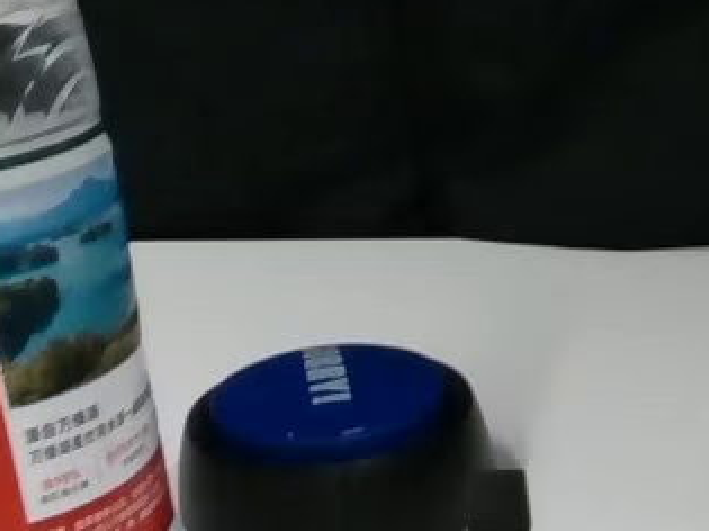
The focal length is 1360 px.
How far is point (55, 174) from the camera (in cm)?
25.5
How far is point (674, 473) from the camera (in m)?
0.39
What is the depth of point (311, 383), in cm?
36.8
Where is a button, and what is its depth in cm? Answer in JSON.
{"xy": [325, 453], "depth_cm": 34.2}
